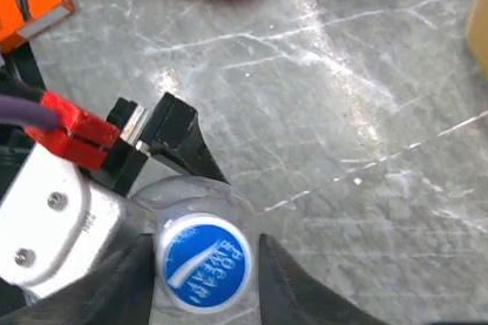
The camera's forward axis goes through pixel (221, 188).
Along the camera's axes (x right, y up, z backward), how many mm is the bottle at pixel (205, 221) from the gripper's fingertips in x, in y, and in z? Make each value positive if it lies on that axis's positive side of the fingertips.
Answer:
1, 9, 16
